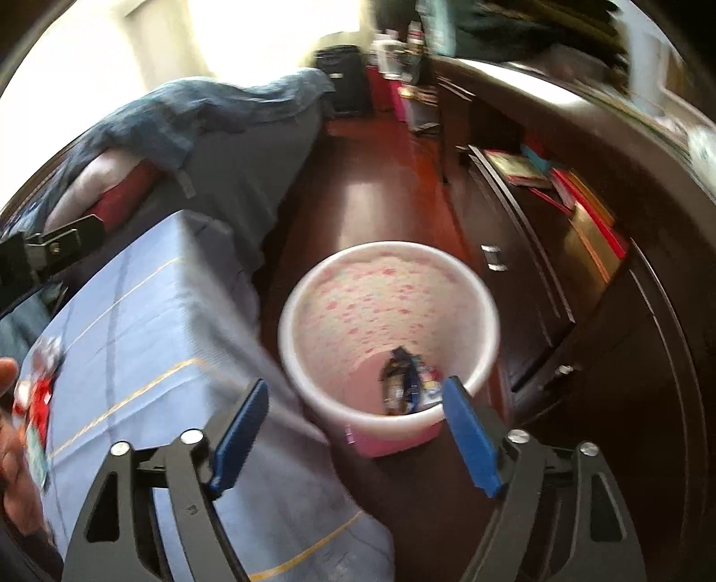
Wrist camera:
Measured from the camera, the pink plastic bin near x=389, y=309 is 42.7 cm away.
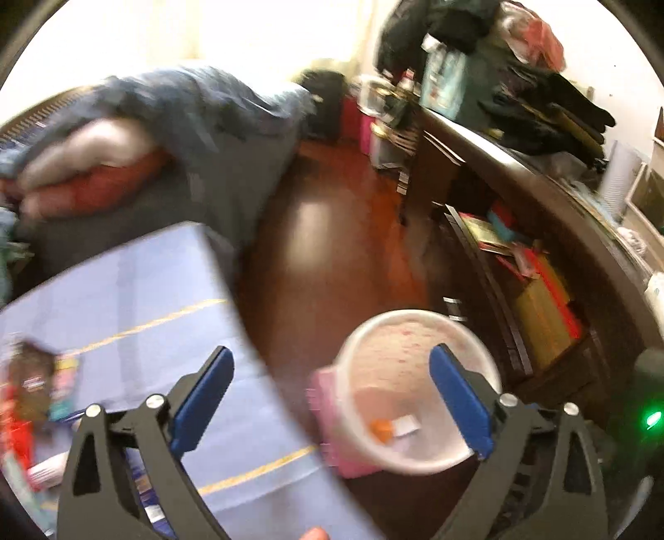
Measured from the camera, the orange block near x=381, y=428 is 42.0 cm away.
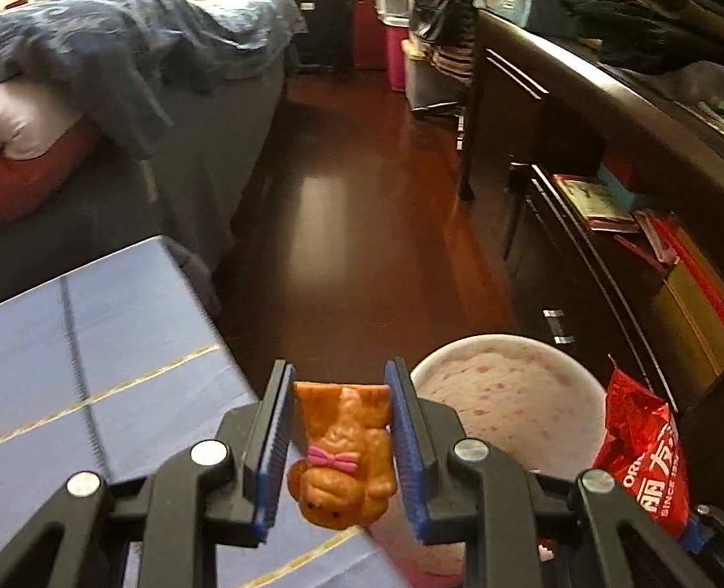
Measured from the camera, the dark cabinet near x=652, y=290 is 56.1 cm away.
